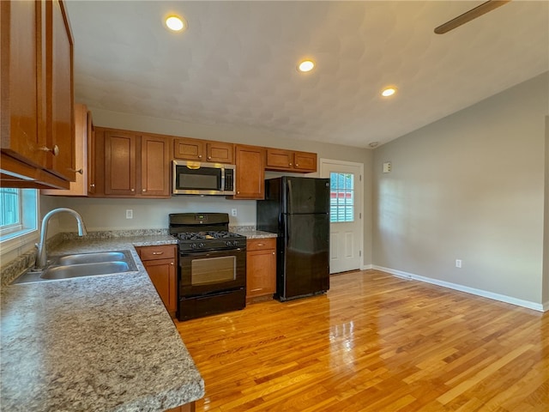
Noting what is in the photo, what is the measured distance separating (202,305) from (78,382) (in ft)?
8.47

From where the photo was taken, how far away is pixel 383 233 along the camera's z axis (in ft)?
16.9

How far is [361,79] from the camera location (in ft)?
9.86

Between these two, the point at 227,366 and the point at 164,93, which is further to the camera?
the point at 164,93

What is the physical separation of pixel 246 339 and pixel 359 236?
10.7ft

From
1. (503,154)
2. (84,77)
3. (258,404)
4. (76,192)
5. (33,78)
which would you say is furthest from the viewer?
(503,154)

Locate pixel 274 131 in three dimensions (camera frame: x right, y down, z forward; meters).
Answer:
(-0.01, -1.13, 4.15)

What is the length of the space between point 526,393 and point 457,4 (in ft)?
9.56

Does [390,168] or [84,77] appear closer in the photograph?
[84,77]

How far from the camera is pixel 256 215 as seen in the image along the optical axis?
4117 mm

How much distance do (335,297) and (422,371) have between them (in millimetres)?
1670

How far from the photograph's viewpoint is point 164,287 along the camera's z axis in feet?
9.50

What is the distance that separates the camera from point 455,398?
1829mm

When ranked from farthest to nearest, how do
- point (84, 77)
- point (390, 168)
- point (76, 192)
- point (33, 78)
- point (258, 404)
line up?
point (390, 168) > point (84, 77) > point (76, 192) > point (258, 404) > point (33, 78)

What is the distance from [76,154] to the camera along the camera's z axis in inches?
81.0

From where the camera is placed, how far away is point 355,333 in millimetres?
2713

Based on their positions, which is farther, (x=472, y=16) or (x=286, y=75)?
(x=286, y=75)

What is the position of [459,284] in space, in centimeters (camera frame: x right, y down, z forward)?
(274, 116, 405)

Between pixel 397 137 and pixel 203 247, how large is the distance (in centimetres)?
385

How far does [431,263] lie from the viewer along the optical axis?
14.4 ft

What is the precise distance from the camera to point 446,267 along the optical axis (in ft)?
13.8

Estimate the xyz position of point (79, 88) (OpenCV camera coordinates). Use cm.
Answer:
(-194, -116, 271)

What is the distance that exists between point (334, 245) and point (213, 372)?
320cm
